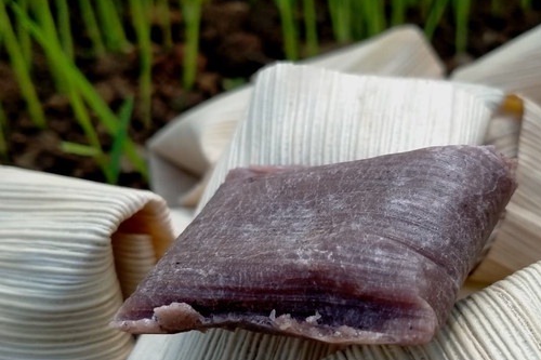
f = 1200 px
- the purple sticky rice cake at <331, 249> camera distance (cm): 19.9
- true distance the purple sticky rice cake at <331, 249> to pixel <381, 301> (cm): 1.3
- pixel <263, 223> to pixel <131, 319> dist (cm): 2.9
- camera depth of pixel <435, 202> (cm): 20.8
